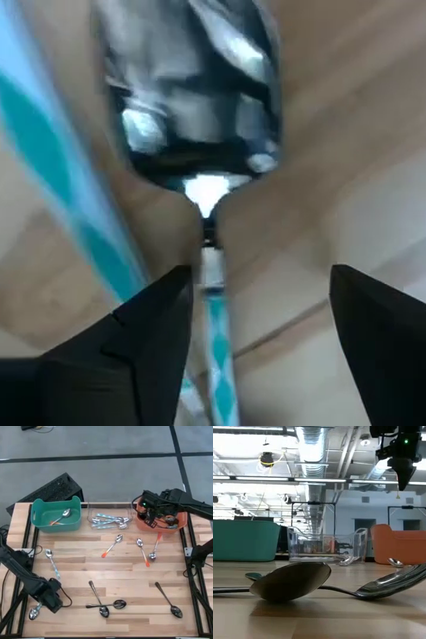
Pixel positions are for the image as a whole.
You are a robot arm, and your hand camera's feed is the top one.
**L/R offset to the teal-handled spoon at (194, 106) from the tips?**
17mm to the left to line up with the teal-handled spoon at (194, 106).

